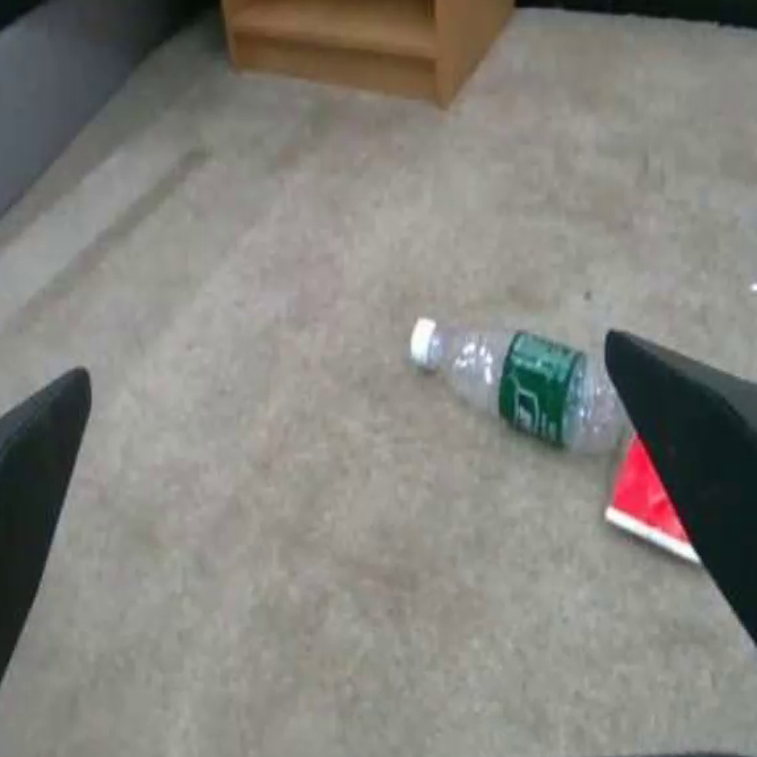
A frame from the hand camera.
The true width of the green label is 2 in.
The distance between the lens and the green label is 20 in.
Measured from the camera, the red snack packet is 18 in away.
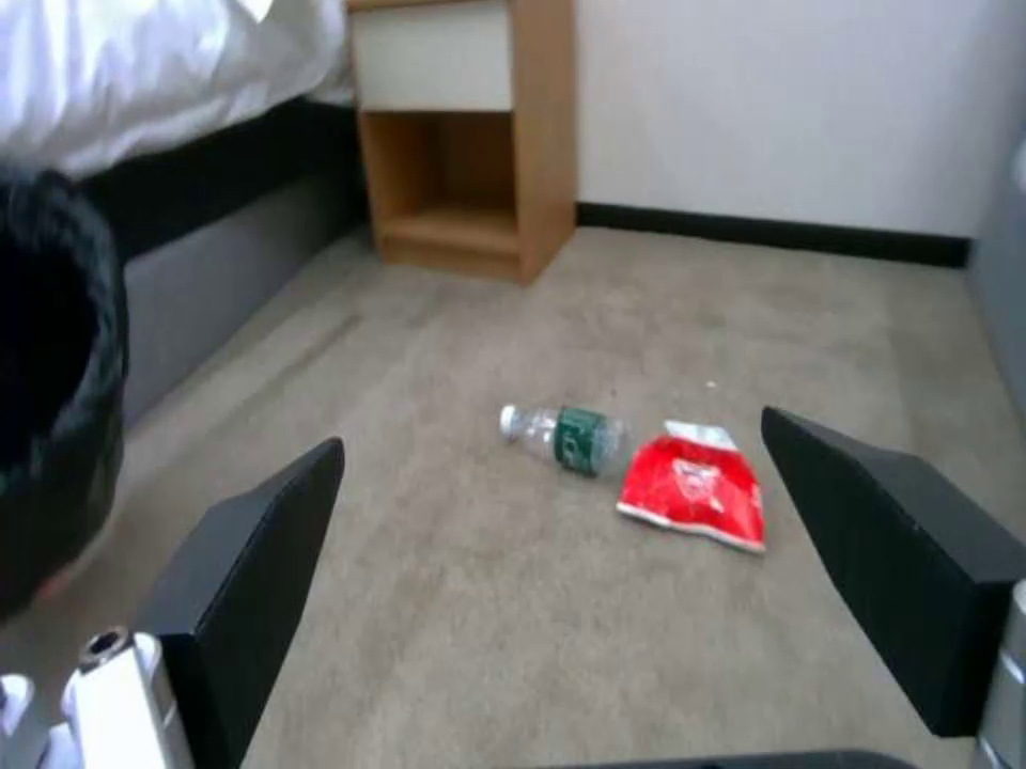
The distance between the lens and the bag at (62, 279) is 17 in.
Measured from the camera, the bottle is 26 in away.
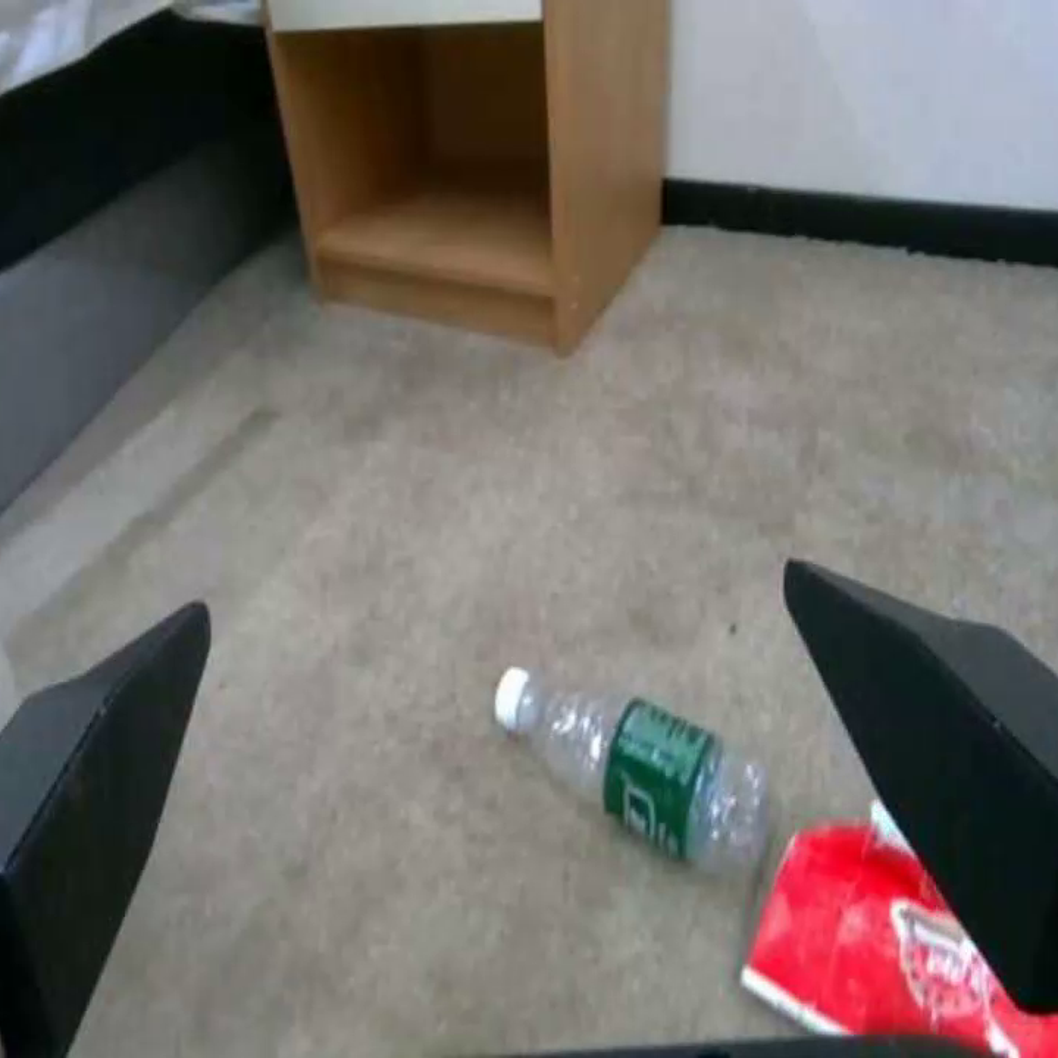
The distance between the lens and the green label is 17 in.
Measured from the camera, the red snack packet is 14 in away.
